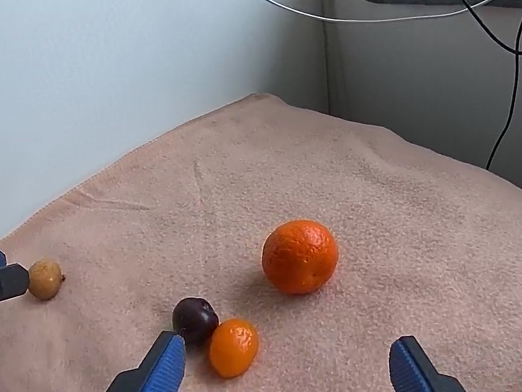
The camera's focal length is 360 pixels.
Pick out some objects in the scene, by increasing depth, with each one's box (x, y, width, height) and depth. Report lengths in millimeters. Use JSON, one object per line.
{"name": "large orange fruit", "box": [209, 318, 50, 60], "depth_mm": 159}
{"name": "dark purple grape", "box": [172, 297, 47, 49], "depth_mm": 169}
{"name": "large orange fruit", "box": [262, 220, 76, 75], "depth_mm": 175}

